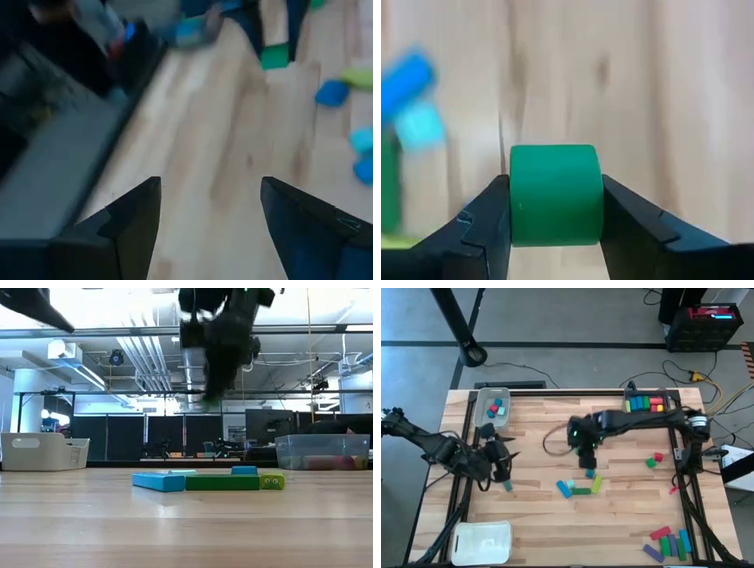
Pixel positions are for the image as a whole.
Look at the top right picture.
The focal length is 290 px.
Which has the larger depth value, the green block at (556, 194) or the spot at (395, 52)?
The spot at (395, 52) is the more distant one.
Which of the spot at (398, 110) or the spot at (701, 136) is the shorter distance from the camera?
The spot at (398, 110) is closer to the camera.
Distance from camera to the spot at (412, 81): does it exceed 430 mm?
No
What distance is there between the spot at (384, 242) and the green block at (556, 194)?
approx 194 mm
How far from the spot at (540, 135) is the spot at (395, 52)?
I'd say 137 mm.
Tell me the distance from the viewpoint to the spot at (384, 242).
Depth: 210 mm.
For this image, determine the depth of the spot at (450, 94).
223 mm.
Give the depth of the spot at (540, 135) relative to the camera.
Maybe 229 mm.
